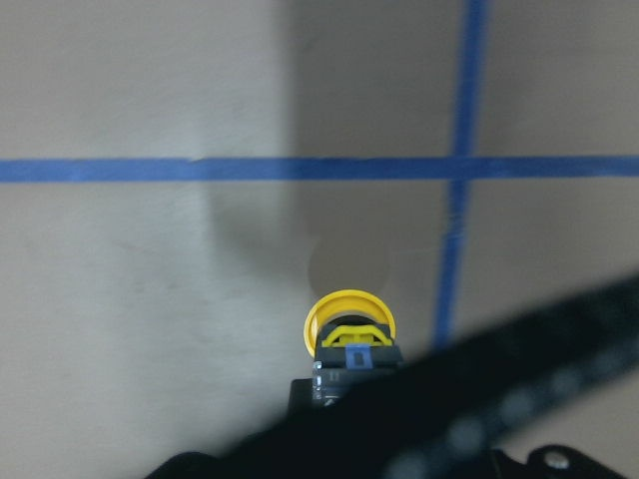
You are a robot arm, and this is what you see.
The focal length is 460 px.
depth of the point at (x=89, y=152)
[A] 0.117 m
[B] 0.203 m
[B] 0.203 m
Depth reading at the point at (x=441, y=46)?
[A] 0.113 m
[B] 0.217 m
[B] 0.217 m
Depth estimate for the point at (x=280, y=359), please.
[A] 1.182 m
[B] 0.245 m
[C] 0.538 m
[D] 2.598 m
[B] 0.245 m
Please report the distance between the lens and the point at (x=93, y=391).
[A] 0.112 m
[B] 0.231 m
[B] 0.231 m
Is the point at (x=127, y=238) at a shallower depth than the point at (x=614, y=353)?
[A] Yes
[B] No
[B] No
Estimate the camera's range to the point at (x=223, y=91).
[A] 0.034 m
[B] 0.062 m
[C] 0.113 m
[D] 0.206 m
[D] 0.206 m
